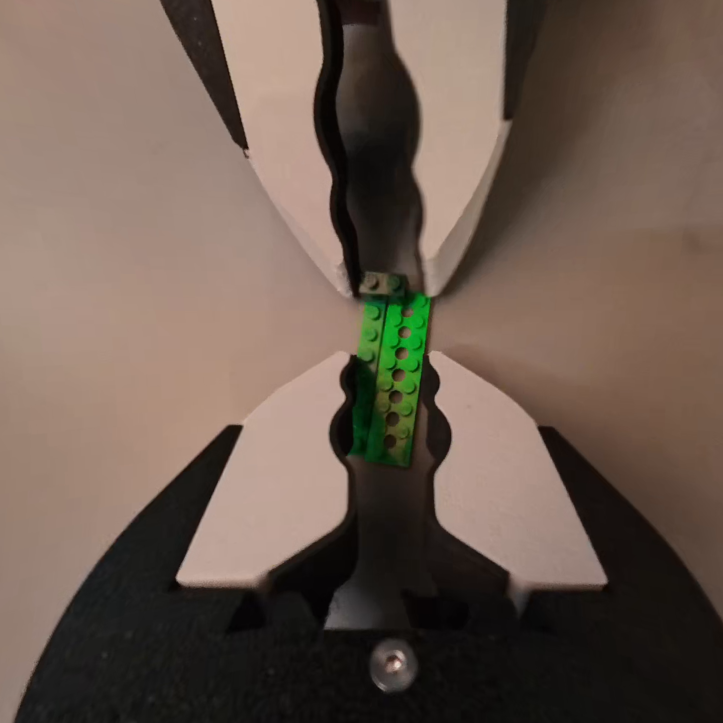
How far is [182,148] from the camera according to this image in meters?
0.188

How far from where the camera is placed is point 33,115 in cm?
20.7

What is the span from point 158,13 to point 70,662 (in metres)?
0.261

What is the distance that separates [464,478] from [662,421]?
0.309 ft

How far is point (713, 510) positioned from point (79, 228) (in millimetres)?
266

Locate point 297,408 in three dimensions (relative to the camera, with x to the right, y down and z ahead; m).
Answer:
(-0.016, 0.012, 0.101)

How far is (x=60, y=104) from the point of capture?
0.674 feet

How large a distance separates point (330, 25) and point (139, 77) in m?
0.143

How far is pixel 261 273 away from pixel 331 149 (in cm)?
6.1

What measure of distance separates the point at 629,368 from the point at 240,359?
0.142 meters

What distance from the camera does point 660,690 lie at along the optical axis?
0.149 ft

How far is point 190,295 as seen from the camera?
0.170 metres

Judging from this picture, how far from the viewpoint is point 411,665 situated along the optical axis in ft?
0.157

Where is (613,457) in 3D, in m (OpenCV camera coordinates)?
(0.085, 0.033, 0.127)

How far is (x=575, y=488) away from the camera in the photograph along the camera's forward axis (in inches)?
2.94

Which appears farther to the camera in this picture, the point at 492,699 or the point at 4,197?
the point at 4,197

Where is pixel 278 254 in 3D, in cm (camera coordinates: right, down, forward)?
(-3.3, -4.2, 16.8)

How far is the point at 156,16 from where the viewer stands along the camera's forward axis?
0.208m

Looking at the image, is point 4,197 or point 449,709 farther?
point 4,197

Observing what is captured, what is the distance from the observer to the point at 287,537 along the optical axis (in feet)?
0.224
